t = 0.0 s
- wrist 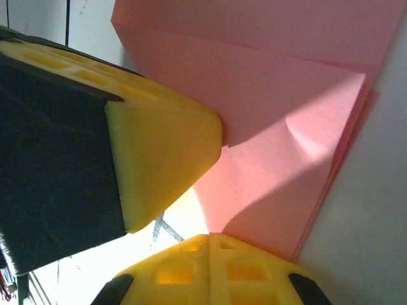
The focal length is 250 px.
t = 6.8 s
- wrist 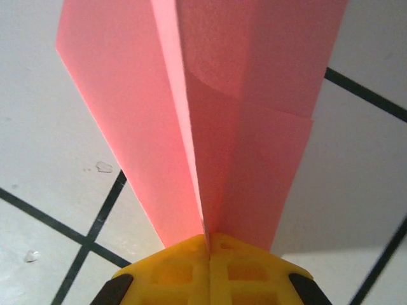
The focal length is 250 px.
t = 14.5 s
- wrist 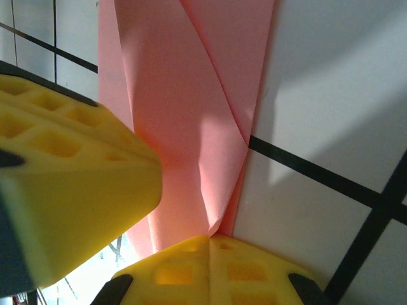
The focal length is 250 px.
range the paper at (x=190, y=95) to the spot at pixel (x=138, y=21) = 3.7 cm.
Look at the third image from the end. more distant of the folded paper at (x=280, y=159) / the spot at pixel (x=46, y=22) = The spot at pixel (x=46, y=22).
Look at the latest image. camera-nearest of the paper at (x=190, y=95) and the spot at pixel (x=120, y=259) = The paper at (x=190, y=95).
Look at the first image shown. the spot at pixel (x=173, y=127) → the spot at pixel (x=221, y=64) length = 3.1 cm.
